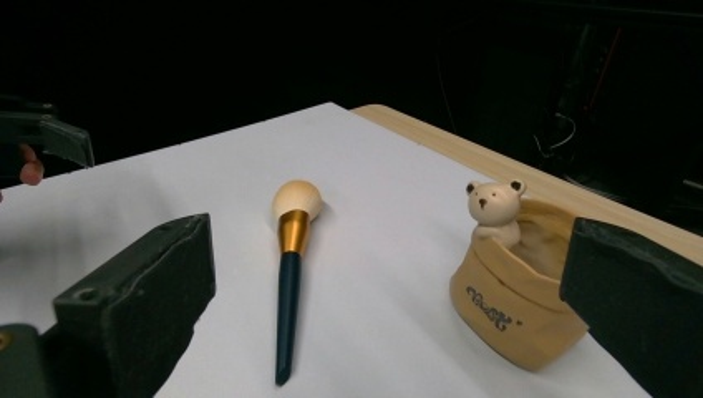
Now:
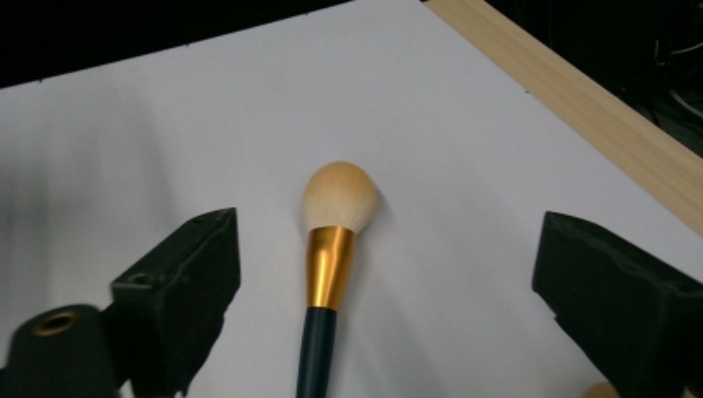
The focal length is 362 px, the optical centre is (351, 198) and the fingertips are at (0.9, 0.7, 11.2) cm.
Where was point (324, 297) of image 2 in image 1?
[292, 245]
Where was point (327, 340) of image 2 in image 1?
[296, 269]
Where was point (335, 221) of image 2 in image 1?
[295, 206]
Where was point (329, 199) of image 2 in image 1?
[290, 196]
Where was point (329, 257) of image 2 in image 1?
[293, 224]
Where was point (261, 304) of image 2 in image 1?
[247, 267]
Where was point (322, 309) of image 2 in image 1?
[291, 253]
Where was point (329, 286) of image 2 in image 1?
[295, 239]
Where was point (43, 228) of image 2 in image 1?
[79, 252]
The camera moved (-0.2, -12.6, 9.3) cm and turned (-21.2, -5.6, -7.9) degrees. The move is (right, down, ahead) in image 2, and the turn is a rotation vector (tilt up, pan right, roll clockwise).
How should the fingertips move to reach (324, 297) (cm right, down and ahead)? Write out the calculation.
In image 1: (292, 245)
Lens distortion: small
Corrected for the turn = (292, 245) rotated by (21.2, 5.6, 7.9) degrees = (331, 103)
Disparity in y = 103 - 297 = -194 px
Pixels from centre = 103 - 198 = -95 px
Depth = (focal length * move down - pixels from centre * move ahead) / disparity = (362 * (-12.6) - (-95) * 9.3) / (-194) = (-4561.2 - (-883.5)) / (-194) = -3677.7 / (-194) = 19.0 cm
Right of the camera = (x - centre x) * depth / focal length = (324 - 351) * 19.0 / 362 = -1.4 cm
Down from the camera = (y - centre y) * depth / focal length = (297 - 198) * 19.0 / 362 = 5.2 cm
Offset = (right, down, depth) - fingertips = (-1.4, 5.2, 19.0) - (0.9, 0.7, 11.2) = (-2.3, 4.5, 7.8) cm
Between the fingers? no
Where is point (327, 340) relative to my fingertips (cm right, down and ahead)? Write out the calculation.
In image 1: (296, 269)
Lens distortion: small
Corrected for the turn = (296, 269) rotated by (21.2, 5.6, 7.9) degrees = (332, 128)
Disparity in y = 128 - 340 = -212 px
Pixels from centre = 128 - 198 = -70 px
Depth = (focal length * move down - pixels from centre * move ahead) / disparity = (362 * (-12.6) - (-70) * 9.3) / (-212) = (-4561.2 - (-651)) / (-212) = -3910.2 / (-212) = 18.4 cm
Right of the camera = (x - centre x) * depth / focal length = (327 - 351) * 18.4 / 362 = -1.2 cm
Down from the camera = (y - centre y) * depth / focal length = (340 - 198) * 18.4 / 362 = 7.2 cm
Offset = (right, down, depth) - fingertips = (-1.2, 7.2, 18.4) - (0.9, 0.7, 11.2) = (-2.1, 6.5, 7.2) cm
Between the fingers? no
